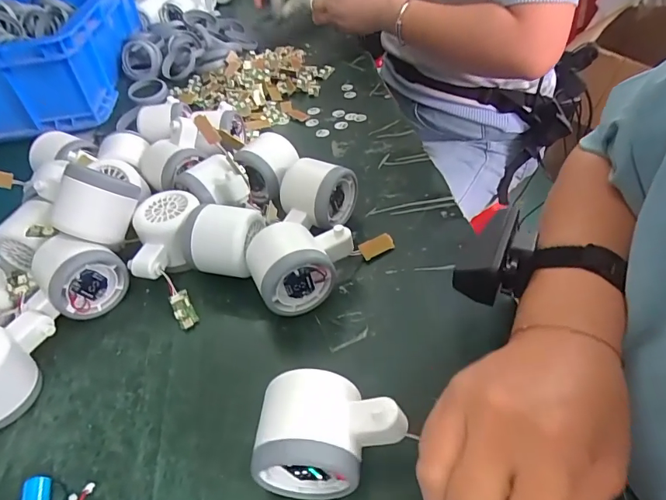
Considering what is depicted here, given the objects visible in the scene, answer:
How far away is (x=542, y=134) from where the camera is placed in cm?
76.3

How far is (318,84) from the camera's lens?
2.124 feet

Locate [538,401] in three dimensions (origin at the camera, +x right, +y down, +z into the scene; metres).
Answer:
(0.090, 0.067, 0.195)

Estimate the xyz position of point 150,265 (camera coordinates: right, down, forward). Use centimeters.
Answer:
(-15.0, 1.3, 36.5)

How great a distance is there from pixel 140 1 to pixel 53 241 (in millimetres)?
766

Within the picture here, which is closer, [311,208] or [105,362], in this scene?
[105,362]

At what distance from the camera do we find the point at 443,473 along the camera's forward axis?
7.68 inches

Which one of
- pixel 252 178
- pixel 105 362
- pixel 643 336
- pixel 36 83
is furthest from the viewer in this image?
pixel 36 83

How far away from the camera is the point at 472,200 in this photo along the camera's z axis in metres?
0.76

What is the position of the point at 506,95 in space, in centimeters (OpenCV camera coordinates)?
(28.7, -25.4, 73.2)

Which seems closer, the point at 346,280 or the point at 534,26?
the point at 346,280

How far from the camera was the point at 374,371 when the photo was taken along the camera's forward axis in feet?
1.03

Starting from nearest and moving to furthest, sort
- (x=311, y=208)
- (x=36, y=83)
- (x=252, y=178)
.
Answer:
(x=311, y=208)
(x=252, y=178)
(x=36, y=83)

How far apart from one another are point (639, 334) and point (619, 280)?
35 mm

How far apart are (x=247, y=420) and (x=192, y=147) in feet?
0.96

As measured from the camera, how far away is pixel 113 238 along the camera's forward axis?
0.38 meters

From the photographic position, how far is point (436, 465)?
198 mm

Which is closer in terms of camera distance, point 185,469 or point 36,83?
point 185,469

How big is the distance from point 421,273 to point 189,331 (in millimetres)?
195

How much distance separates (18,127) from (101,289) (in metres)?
0.35

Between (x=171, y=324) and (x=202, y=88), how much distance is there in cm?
43.8

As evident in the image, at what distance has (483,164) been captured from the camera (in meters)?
0.75

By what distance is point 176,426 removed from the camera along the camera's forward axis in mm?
297
